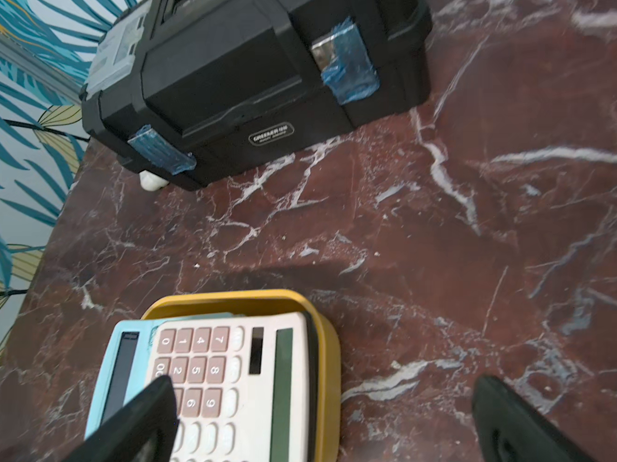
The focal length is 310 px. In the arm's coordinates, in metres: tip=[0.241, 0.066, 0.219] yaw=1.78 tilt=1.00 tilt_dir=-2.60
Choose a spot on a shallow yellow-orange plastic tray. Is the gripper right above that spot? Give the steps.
Shallow yellow-orange plastic tray: at (259, 302)
Where the gripper would land: (436, 385)
Gap right in the picture: about -0.151 m
Gap up in the picture: about 0.068 m
Picture right, in the arm's axes = (cos(yaw), sin(yaw)) = (cos(1.78), sin(1.78)) = (-0.208, 0.978)
Picture up, in the arm's axes = (-sin(yaw), cos(yaw)) = (-0.978, -0.208)
Move = gap right * picture right + gap up * picture up = -0.151 * (-0.208, 0.978) + 0.068 * (-0.978, -0.208) = (-0.035, -0.162) m
New position = tip + move = (0.241, 0.066) + (-0.035, -0.162) = (0.206, -0.096) m
Distance to move = sqrt((-0.035)^2 + (-0.162)^2) = 0.166 m
Lined up (within 0.02 m)? 0.166 >= 0.02, so no
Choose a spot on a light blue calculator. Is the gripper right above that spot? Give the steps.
Light blue calculator: at (120, 385)
Where the gripper would land: (436, 385)
Gap right in the picture: about -0.285 m
Gap up in the picture: about -0.003 m
Picture right, in the arm's axes = (cos(yaw), sin(yaw)) = (cos(1.78), sin(1.78)) = (-0.208, 0.978)
Picture up, in the arm's axes = (-sin(yaw), cos(yaw)) = (-0.978, -0.208)
Move = gap right * picture right + gap up * picture up = -0.285 * (-0.208, 0.978) + (-0.003) * (-0.978, -0.208) = (0.062, -0.278) m
New position = tip + move = (0.241, 0.066) + (0.062, -0.278) = (0.303, -0.212) m
Distance to move = sqrt(0.062^2 + (-0.278)^2) = 0.285 m
Lined up (within 0.02 m)? 0.285 >= 0.02, so no
